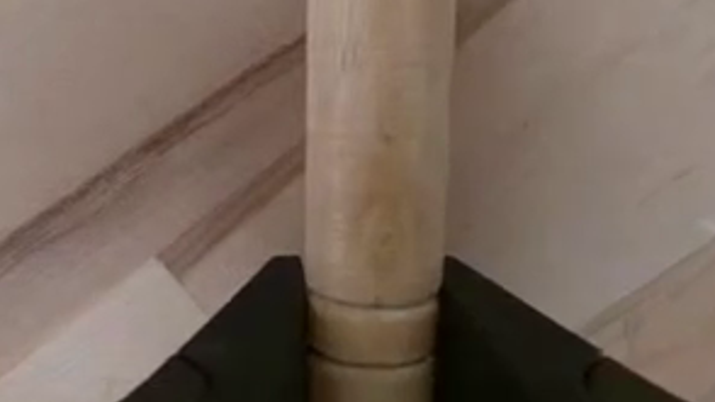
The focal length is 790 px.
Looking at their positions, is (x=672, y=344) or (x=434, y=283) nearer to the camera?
(x=434, y=283)

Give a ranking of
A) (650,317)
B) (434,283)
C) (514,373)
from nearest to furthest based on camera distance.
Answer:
(514,373), (434,283), (650,317)

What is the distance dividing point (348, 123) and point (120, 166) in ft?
0.138

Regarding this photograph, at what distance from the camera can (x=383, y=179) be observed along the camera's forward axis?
0.277 feet

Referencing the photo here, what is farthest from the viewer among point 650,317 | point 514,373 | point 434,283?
point 650,317

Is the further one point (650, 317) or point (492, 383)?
point (650, 317)

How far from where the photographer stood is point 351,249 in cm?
8.7

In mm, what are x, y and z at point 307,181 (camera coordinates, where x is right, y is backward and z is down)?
(-6, -90, -2)

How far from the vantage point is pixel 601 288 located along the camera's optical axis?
4.63 inches

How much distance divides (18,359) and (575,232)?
0.283ft

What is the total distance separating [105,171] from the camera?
0.110 m

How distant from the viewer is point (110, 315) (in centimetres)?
11.8

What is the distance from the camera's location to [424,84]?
83 millimetres

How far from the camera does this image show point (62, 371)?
12.1cm

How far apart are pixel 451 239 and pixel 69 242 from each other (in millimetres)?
56

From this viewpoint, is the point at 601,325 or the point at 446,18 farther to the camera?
the point at 601,325

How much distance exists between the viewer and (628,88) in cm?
10.8

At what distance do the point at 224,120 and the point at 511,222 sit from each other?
0.043 meters

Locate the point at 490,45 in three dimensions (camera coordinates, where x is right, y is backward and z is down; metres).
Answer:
(0.017, -0.106, -0.021)

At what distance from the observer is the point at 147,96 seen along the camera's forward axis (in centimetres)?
10.7

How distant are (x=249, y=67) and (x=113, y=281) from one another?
39mm

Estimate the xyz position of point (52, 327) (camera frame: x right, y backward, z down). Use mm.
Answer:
(-47, -118, 19)

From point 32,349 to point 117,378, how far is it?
14 millimetres
